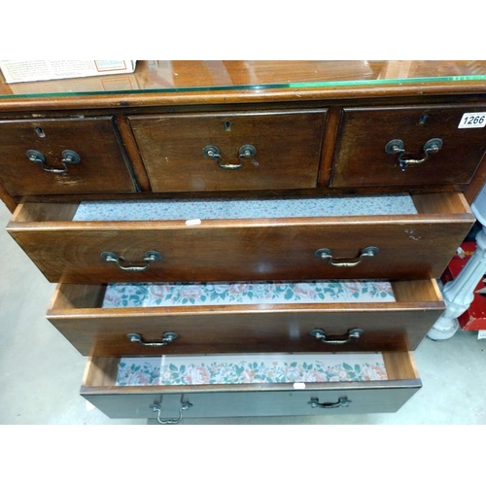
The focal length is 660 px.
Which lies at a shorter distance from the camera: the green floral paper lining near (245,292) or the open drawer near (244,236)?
The open drawer.
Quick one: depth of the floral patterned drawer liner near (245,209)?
Estimated at 155.3 cm.
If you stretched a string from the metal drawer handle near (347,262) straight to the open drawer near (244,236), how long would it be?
Just about 24.1 cm.
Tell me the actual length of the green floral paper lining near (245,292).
I'd put the green floral paper lining near (245,292) at 74.3 cm.
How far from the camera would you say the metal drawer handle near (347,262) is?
About 145.1 cm.
